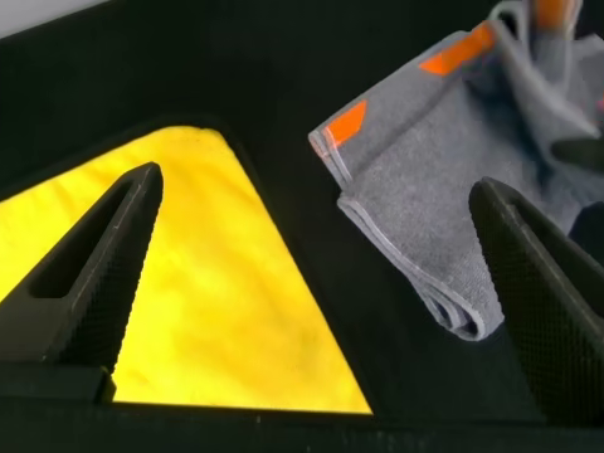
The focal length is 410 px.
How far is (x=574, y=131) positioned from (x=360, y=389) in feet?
0.707

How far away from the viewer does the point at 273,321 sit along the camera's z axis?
10.74 inches

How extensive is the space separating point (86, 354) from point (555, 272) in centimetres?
9.8

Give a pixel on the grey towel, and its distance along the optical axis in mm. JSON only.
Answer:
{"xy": [432, 214], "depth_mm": 318}

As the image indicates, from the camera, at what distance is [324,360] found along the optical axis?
276 mm

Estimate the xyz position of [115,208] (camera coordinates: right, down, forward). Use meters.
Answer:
(-0.048, -0.005, 0.100)

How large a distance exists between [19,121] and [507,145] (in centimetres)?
37.6

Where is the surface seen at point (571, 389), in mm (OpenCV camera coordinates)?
(52, 31, 82)

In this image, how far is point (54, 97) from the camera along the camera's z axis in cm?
27.4

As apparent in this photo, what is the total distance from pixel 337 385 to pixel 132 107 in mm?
242

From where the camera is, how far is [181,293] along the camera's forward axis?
0.858 ft

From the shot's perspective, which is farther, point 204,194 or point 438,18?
point 438,18

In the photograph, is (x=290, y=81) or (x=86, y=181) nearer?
(x=86, y=181)

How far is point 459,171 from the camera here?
33.3cm

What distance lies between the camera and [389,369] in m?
0.291

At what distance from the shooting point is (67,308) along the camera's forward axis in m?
0.072

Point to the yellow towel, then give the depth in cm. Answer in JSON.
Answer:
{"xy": [180, 315], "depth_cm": 25.9}

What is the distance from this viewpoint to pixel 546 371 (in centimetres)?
8.9

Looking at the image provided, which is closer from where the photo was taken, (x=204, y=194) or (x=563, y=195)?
(x=204, y=194)
